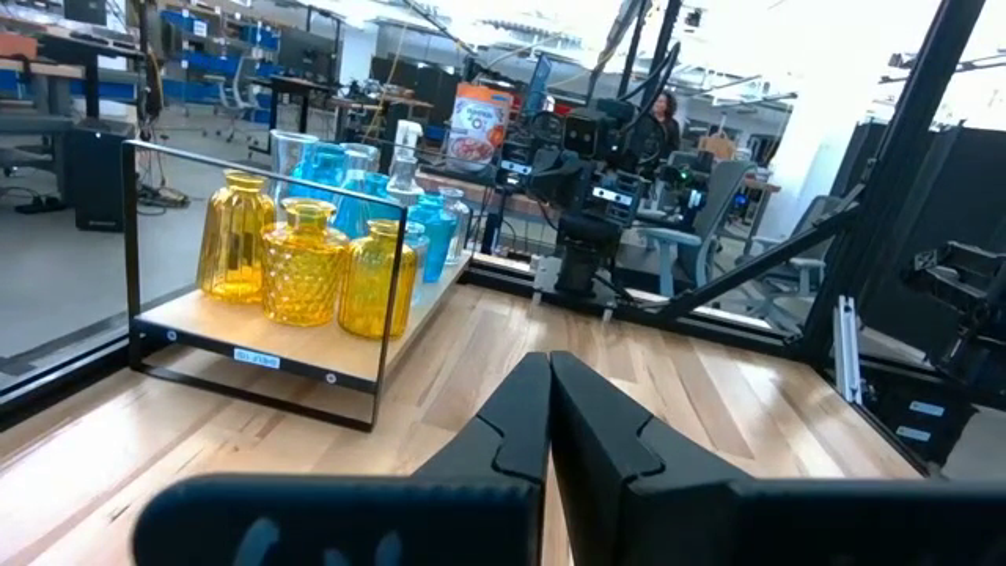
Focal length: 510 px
Prompt: If this image were projected onto a thin translucent screen, which side of the blue vase at x=428, y=213 would the small amber vase at x=239, y=209 seem to be on, left or right, to someone standing beside the projector?
1) right
2) left
Response: 2

Prompt: Suppose a half-photo thumbnail must exclude the small amber vase at x=239, y=209. Which half, left or right, should it show?
1) left
2) right
Response: 2

